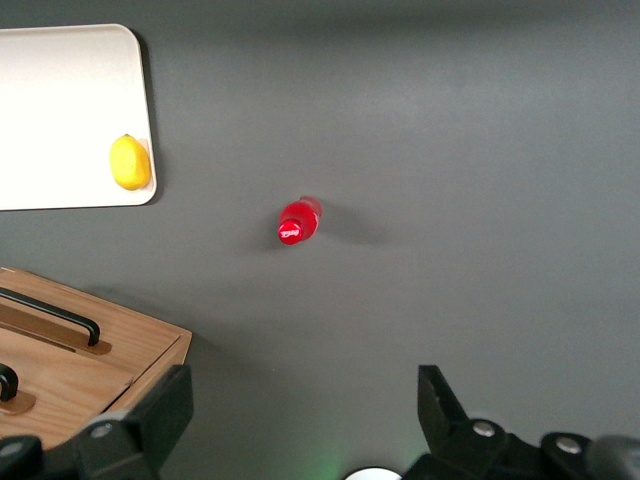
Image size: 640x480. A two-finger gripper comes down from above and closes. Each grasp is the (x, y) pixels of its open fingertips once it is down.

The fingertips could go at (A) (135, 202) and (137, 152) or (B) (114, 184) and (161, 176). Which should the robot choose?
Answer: B

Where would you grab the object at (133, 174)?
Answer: [[133, 132], [137, 191]]

